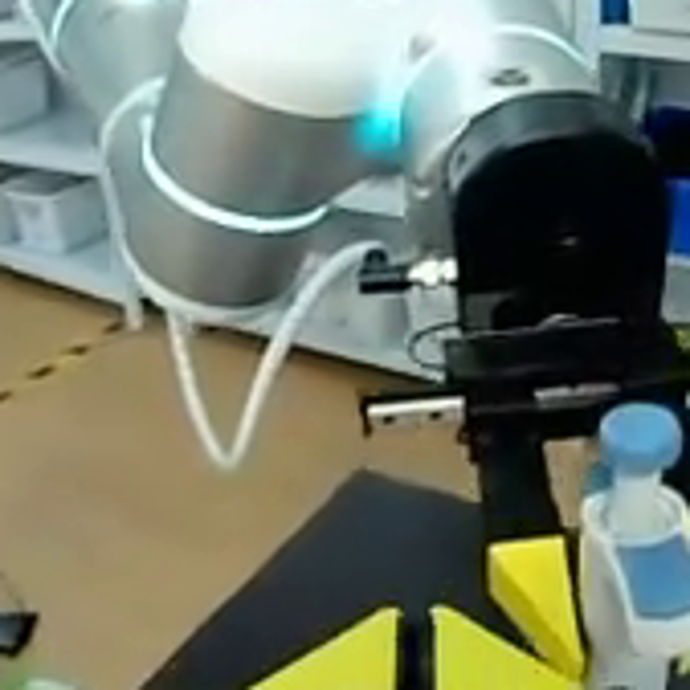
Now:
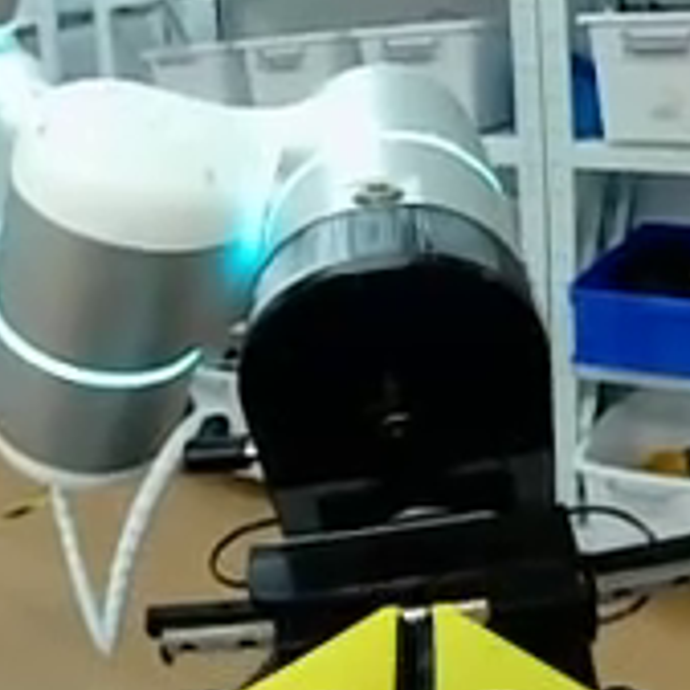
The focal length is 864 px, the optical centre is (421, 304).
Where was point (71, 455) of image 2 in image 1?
[210, 291]
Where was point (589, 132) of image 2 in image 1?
[616, 18]
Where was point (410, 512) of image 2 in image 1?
[557, 317]
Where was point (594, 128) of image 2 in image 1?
[620, 14]
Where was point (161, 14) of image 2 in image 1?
out of view
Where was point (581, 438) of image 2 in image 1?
hidden
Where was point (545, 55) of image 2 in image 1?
out of view
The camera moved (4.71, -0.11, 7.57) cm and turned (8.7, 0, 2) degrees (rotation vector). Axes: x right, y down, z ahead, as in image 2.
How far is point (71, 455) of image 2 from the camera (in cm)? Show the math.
In image 1: (210, 291)
Lens distortion: too large to triangulate
Depth ≈ 34.3 cm
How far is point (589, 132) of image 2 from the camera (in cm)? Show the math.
In image 1: (616, 18)
Lens distortion: too large to triangulate
Depth ≈ 161.3 cm
